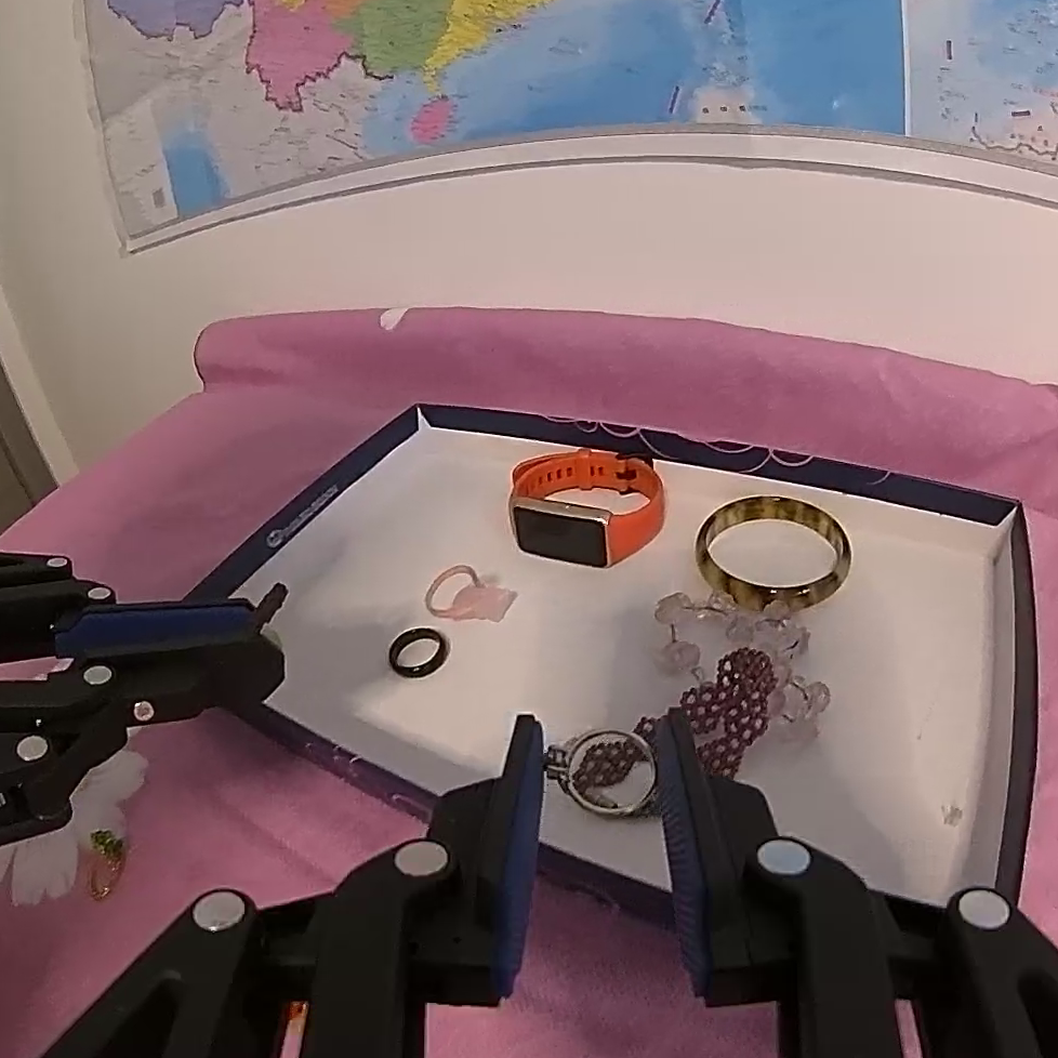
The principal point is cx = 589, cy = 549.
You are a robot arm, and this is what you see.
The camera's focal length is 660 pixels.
What are the camera-frame x, y, z coordinates of the orange smartwatch, in m? The axes are x right, y up, z backward. [-0.007, 0.015, -0.260]
